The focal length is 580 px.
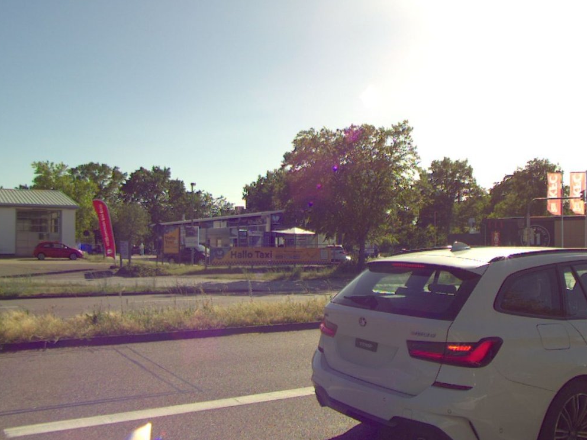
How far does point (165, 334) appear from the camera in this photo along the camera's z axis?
8.69 metres

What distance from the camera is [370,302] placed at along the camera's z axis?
12.6 feet

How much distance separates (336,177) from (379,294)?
28.3 metres

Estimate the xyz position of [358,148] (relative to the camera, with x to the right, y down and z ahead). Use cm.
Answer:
(380, -404, 3434)

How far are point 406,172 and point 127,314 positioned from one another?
25.6m

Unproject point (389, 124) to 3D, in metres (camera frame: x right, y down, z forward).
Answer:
(5.63, -5.42, 34.72)

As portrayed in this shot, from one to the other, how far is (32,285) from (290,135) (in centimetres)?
1872

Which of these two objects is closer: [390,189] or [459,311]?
[459,311]

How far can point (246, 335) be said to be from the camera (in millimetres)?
8899

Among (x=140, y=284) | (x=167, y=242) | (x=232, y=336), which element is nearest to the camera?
(x=232, y=336)

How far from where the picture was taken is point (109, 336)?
8.28 m

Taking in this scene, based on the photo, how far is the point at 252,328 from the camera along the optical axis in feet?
30.6

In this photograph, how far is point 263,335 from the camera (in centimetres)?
904

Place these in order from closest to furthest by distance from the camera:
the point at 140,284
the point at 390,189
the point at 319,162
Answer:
the point at 140,284, the point at 319,162, the point at 390,189

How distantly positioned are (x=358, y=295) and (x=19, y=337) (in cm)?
569

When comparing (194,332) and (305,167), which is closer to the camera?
(194,332)

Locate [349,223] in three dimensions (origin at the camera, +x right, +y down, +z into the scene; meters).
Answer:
(3.15, 0.20, 32.80)

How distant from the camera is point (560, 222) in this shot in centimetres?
7617

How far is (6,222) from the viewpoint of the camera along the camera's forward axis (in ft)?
170

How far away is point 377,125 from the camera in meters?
33.7

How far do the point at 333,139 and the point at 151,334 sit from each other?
26.5 meters

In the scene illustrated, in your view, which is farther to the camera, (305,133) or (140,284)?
(305,133)

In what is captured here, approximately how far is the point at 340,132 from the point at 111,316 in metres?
27.7
